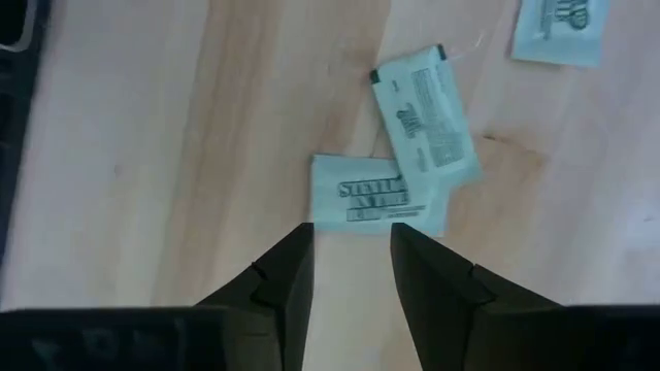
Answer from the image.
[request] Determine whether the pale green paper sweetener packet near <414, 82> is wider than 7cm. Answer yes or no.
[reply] No.
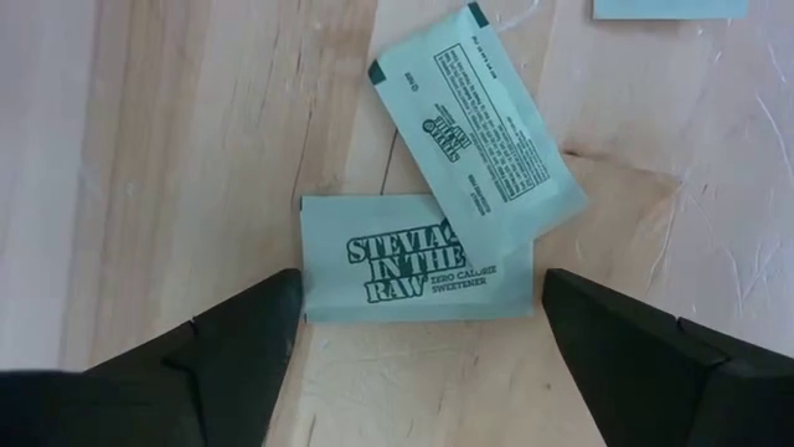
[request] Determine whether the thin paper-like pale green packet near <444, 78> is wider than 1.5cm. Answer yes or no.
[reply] Yes.
